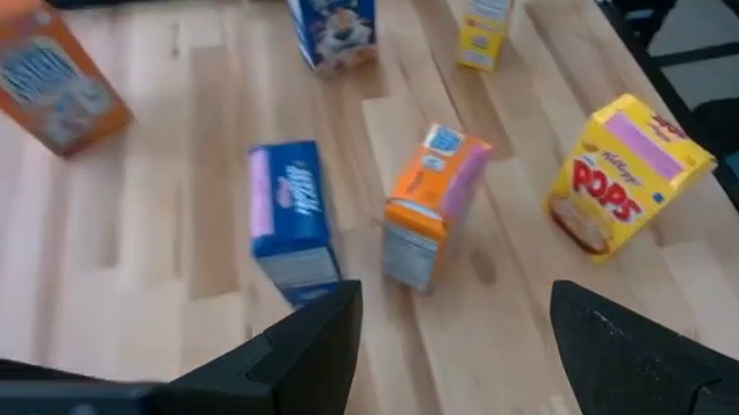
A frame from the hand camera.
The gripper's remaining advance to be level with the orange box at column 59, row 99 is 27 cm.
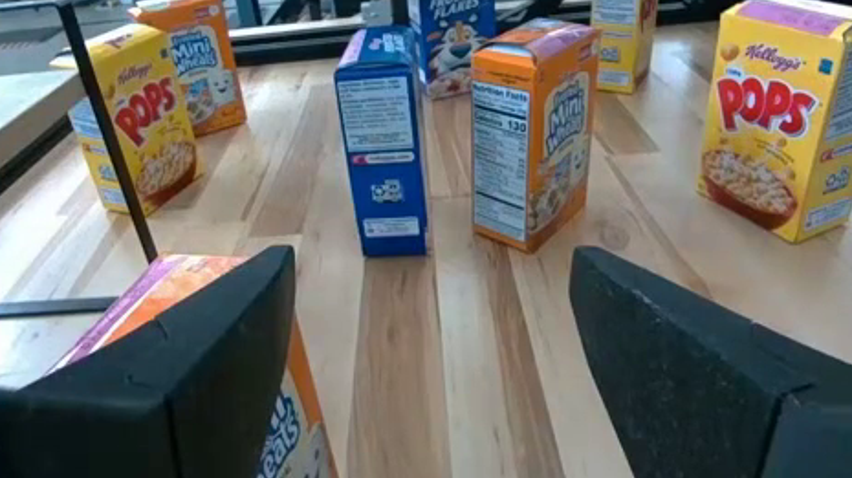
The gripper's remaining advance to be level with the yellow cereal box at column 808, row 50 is 21 cm.
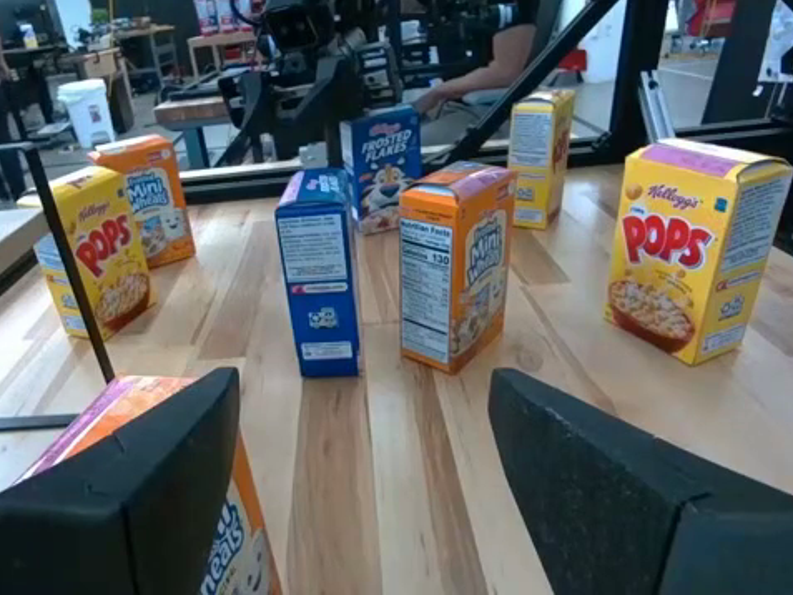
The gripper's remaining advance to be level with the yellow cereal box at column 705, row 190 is 21 cm.
